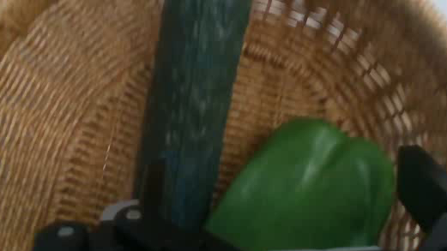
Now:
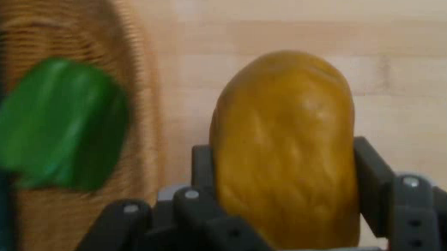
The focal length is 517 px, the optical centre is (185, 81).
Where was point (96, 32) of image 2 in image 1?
[337, 86]
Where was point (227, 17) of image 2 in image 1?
out of view
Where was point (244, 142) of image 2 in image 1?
out of view
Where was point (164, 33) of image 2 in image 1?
hidden
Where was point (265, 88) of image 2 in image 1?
out of view
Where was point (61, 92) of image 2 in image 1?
[339, 183]
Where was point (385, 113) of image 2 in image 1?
out of view
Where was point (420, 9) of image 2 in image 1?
out of view
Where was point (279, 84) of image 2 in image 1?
out of view
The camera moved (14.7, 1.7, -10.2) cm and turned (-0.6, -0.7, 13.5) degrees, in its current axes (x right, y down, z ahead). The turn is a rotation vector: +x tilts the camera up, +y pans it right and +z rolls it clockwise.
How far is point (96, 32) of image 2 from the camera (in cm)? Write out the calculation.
Match in image 1: (337, 86)
Lens distortion: small
Without the rotation = (337, 86) rotated by (0.6, 0.7, -13.5) degrees = (340, 44)
Shift in x = 340 - 96 = 244 px
Pixels from centre = 340 - 185 = 155 px
Depth = (focal length * move right - pixels from centre * move ahead) / shift = (517 * 14.7 - 155 * (-10.2)) / 244 = (7599.9 - (-1581)) / 244 = 9180.9 / 244 = 37.6 cm
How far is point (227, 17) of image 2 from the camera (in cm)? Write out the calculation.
Match in image 1: out of view, so can't triangulate
Depth by eye ≈ 37.2 cm
